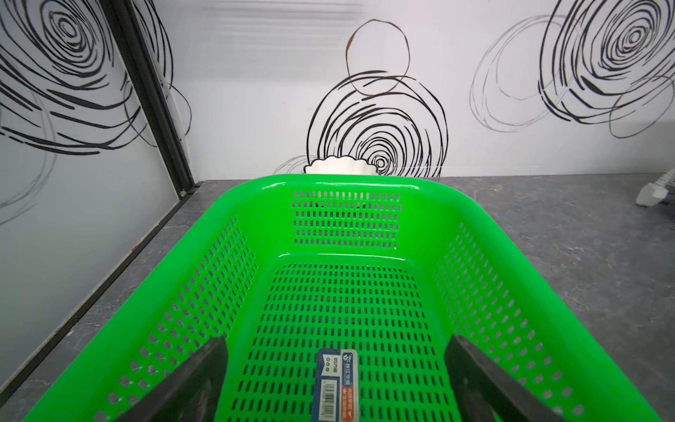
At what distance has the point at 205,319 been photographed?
0.619ft

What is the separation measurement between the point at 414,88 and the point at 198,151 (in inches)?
18.51

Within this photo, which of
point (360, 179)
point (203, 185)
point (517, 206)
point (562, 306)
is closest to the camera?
point (562, 306)

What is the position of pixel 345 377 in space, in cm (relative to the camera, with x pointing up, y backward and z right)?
(-12.7, -19.5, 0.9)

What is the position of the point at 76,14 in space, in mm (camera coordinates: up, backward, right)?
(254, -320, -353)

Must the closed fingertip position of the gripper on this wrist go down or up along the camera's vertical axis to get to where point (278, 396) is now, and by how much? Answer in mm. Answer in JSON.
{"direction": "down", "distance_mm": 85}

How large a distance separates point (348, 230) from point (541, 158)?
0.545 meters

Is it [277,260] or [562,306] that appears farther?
[277,260]

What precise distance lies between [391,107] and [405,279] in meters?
0.352

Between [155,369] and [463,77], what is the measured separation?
0.597m

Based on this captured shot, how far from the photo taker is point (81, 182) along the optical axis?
31.9 centimetres

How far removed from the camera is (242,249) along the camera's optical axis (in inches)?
9.85

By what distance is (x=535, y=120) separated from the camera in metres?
0.510

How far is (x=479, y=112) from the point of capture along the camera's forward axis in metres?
0.500

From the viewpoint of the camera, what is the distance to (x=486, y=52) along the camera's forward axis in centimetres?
44.7

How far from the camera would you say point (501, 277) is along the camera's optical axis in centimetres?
17.5

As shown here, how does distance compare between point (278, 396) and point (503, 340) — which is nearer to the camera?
point (503, 340)

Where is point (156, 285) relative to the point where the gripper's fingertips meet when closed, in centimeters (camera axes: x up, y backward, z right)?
(0.6, -6.1, -11.8)

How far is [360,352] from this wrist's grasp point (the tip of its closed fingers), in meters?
0.137

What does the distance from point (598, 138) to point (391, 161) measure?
1.536 ft

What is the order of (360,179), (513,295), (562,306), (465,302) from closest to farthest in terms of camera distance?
(562,306), (513,295), (465,302), (360,179)

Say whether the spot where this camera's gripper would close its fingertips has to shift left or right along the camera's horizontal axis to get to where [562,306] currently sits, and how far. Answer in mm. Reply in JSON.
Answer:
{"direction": "right", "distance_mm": 136}

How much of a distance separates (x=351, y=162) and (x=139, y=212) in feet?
1.292

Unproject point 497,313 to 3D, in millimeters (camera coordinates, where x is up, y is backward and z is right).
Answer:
(-69, -173, 119)

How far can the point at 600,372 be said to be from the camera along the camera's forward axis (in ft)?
0.372

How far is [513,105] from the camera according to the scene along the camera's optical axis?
495 mm

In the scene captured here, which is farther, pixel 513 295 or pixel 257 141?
pixel 257 141
